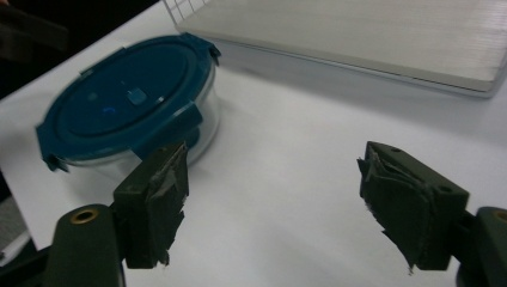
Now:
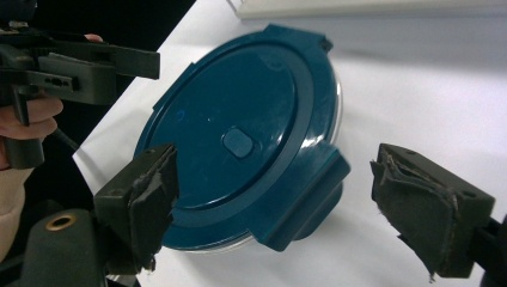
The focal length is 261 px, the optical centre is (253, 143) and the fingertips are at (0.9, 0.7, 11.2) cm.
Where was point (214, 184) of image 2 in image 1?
[110, 121]
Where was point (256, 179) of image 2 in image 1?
[141, 116]
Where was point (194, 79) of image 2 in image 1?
[122, 58]
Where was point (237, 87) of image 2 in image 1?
[148, 65]
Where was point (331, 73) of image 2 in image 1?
[209, 67]
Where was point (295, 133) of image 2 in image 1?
[175, 94]
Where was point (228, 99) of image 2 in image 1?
[140, 71]
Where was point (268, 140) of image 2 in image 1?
[157, 96]
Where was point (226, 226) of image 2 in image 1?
[109, 142]
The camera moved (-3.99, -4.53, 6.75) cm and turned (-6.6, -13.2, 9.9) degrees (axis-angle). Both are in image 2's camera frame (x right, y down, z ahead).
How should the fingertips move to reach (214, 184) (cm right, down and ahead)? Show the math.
Same point in image 1: (110, 121)
Lens distortion: small
Corrected for the turn = (110, 121) rotated by (6.6, 13.2, -9.9) degrees = (175, 112)
Shift in y = 112 - 184 = -72 px
Pixels from centre = 112 - 143 = -31 px
Depth = (focal length × move down - pixels from centre × move ahead) / shift = (261 × (-4.53) - (-31) × 6.75) / (-72) = (-1182.33 - (-209.25)) / (-72) = -973.08 / (-72) = 13.5 cm
Right of the camera = (x - centre x) × depth / focal length = (214 - 253) × 13.5 / 261 = -2.0 cm
Down from the camera = (y - centre y) × depth / focal length = (184 - 143) × 13.5 / 261 = 2.1 cm
From the fingertips = (right, down, depth) - fingertips = (-2.0, 2.1, 13.5) - (0.9, 0.7, 11.2) = (-2.9, 1.4, 2.3) cm
If I closed now, would that point be between the fingertips? no
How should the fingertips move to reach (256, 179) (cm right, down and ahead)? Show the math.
Same point in image 1: (141, 116)
Lens distortion: small
Corrected for the turn = (141, 116) rotated by (6.6, 13.2, -9.9) degrees = (200, 102)
Shift in y = 102 - 179 = -77 px
Pixels from centre = 102 - 143 = -41 px
Depth = (focal length × move down - pixels from centre × move ahead) / shift = (261 × (-4.53) - (-41) × 6.75) / (-77) = (-1182.33 - (-276.75)) / (-77) = -905.58 / (-77) = 11.8 cm
Right of the camera = (x - centre x) × depth / focal length = (256 - 253) × 11.8 / 261 = 0.1 cm
Down from the camera = (y - centre y) × depth / focal length = (179 - 143) × 11.8 / 261 = 1.6 cm
From the fingertips = (right, down, depth) - fingertips = (0.1, 1.6, 11.8) - (0.9, 0.7, 11.2) = (-0.8, 0.9, 0.6) cm
If I closed now, would that point be between the fingertips? maybe
